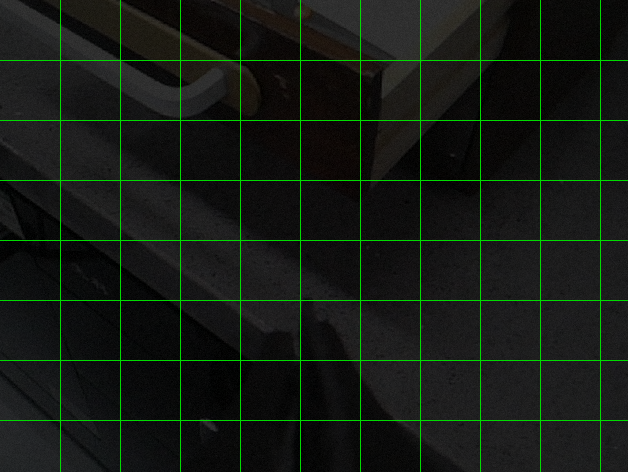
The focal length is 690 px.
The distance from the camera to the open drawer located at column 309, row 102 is 0.299 m.
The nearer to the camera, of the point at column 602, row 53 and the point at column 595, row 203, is the point at column 595, row 203.
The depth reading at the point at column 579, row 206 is 0.483 m.
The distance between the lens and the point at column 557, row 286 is 0.437 m.
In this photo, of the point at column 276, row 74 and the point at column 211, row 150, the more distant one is the point at column 211, row 150.
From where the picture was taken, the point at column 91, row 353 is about 0.774 m away.
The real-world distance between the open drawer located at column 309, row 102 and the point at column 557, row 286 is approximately 0.224 m.
